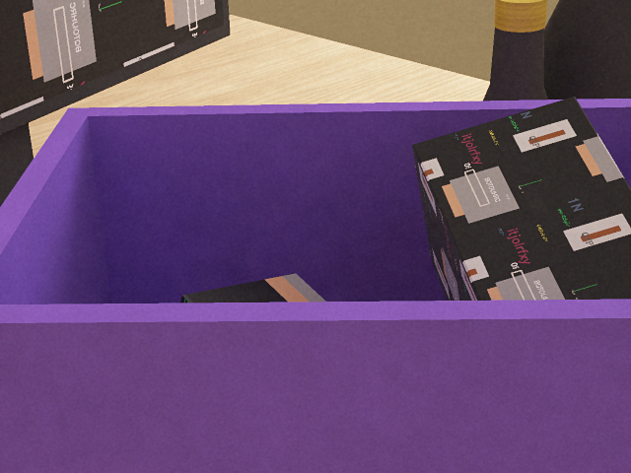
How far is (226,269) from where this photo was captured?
55.5 cm

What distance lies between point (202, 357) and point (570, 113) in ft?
0.606

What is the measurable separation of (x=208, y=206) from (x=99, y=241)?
5.6cm

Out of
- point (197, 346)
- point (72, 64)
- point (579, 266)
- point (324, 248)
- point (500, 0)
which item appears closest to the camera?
point (197, 346)

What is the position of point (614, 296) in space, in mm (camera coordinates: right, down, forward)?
(102, 20, 383)

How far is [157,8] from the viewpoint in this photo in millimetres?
900

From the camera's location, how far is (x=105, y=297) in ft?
1.812

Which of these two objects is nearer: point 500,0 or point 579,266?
point 579,266

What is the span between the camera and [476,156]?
43.9 cm

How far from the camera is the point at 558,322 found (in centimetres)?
34.5

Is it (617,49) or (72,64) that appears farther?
(72,64)

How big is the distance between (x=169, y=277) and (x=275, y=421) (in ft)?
0.675

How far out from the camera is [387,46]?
4247mm

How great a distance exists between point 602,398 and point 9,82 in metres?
0.547

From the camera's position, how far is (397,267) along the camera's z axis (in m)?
0.551

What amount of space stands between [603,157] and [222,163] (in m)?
0.186

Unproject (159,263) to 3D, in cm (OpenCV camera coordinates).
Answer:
(-7.7, 1.3, 55.5)

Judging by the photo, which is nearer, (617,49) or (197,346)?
(197,346)

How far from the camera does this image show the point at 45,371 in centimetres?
36.0

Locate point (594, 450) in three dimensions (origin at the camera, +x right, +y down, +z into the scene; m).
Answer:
(0.091, 0.070, 0.366)

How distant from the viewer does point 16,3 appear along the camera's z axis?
0.772m

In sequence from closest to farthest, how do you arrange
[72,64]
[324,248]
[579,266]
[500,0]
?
[579,266] → [324,248] → [500,0] → [72,64]

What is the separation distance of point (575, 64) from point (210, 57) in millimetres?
723
